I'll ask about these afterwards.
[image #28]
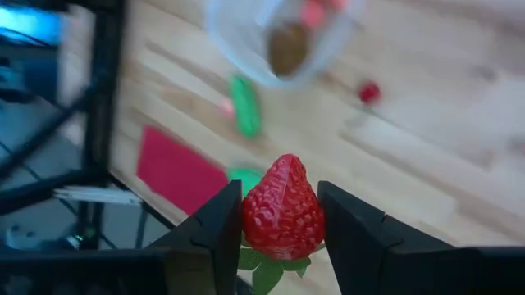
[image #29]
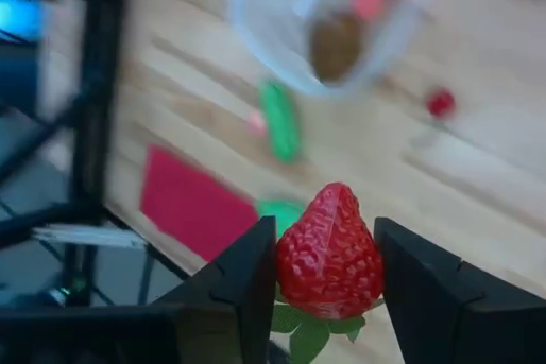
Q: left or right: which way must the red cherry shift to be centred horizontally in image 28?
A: left
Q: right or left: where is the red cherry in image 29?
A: right
